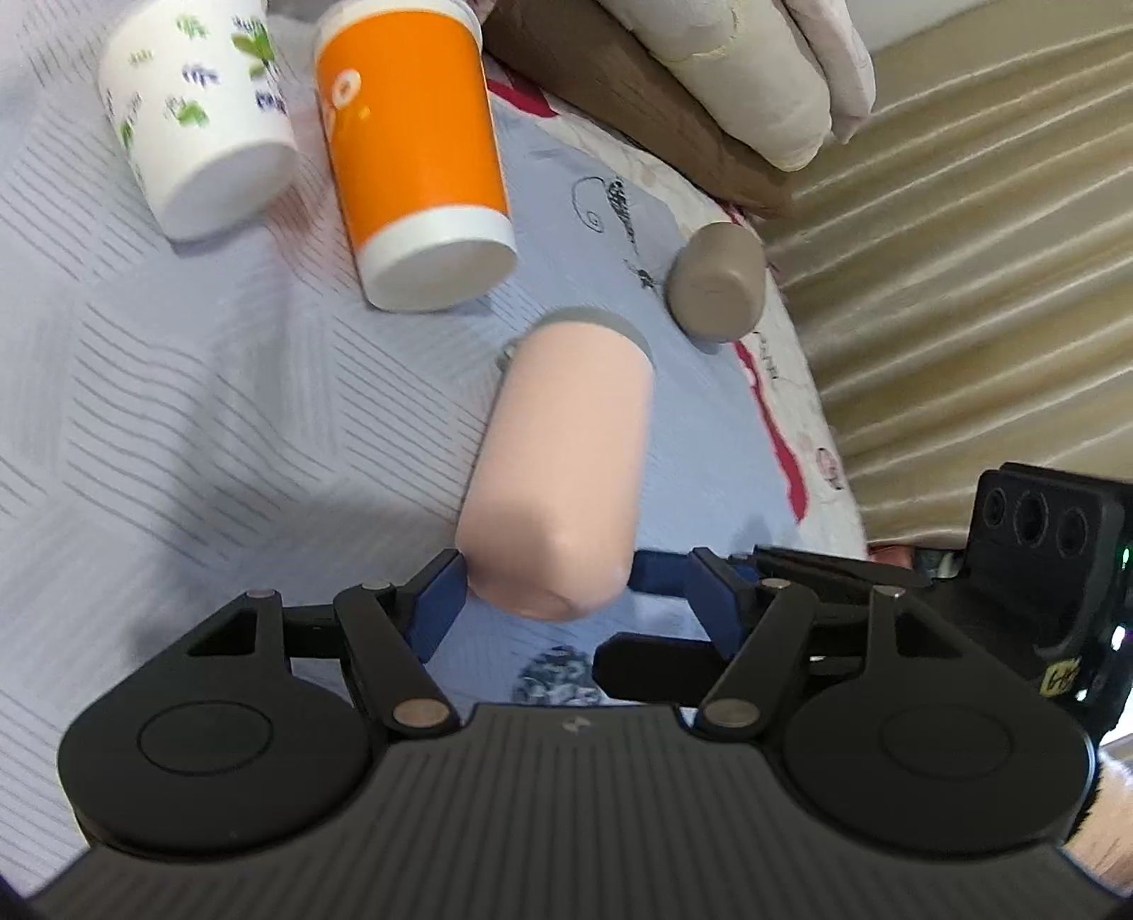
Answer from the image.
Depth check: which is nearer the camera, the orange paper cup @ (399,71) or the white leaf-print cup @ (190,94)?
white leaf-print cup
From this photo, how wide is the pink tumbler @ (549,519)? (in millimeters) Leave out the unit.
55
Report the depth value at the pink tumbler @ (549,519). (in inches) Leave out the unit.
6
